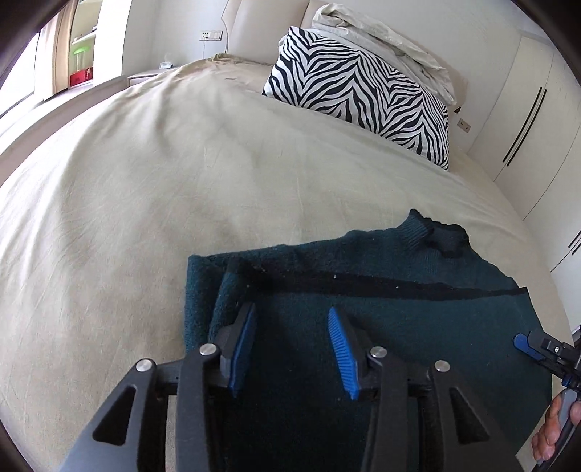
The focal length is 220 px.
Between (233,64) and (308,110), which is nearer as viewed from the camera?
(308,110)

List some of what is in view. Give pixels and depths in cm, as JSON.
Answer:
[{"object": "cream bed", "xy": [145, 181], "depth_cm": 16.6}, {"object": "zebra pillow", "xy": [359, 94], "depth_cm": 45.2}, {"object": "teal sweater", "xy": [363, 290], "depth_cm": 14.4}]

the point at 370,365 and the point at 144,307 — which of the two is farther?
the point at 144,307

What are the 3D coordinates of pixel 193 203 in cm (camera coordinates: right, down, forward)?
(-7.9, -3.9, 16.6)

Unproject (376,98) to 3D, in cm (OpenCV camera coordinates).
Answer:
(22.6, -40.4, 45.8)

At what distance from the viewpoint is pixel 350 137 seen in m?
0.38

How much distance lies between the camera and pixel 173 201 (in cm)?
16.1

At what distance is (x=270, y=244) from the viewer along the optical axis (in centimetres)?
16.1

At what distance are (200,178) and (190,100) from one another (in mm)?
294

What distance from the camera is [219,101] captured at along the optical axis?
1.134 feet

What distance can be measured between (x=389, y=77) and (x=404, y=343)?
67.6 cm

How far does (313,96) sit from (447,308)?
0.54 meters

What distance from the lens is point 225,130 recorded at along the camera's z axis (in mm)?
263

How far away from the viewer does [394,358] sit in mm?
69

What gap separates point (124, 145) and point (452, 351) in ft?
1.29

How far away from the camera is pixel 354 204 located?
22.4cm

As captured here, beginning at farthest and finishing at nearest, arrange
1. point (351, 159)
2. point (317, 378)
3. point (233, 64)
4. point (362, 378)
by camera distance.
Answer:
1. point (233, 64)
2. point (351, 159)
3. point (317, 378)
4. point (362, 378)

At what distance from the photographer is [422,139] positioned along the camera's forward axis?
497mm
